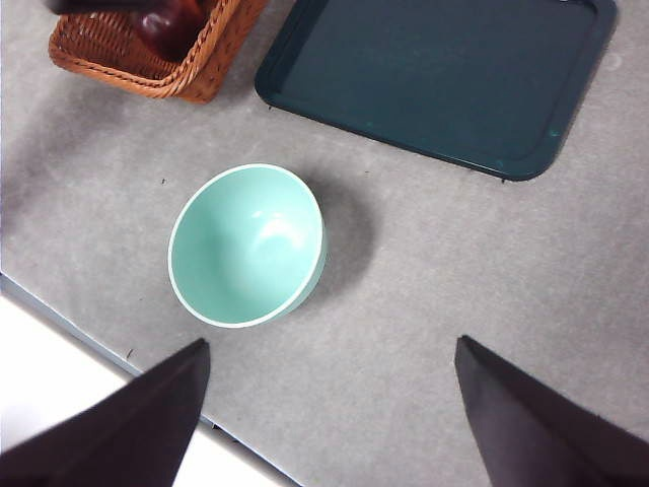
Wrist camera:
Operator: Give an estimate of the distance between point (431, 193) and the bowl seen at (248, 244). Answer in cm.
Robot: 15.1 cm
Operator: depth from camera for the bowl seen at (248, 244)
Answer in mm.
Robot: 374 mm
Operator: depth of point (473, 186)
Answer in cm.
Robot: 34.0 cm
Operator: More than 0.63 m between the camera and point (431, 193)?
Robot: no
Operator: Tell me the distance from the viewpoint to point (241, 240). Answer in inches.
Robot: 14.7 in
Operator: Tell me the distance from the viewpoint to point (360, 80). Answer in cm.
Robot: 39.5 cm
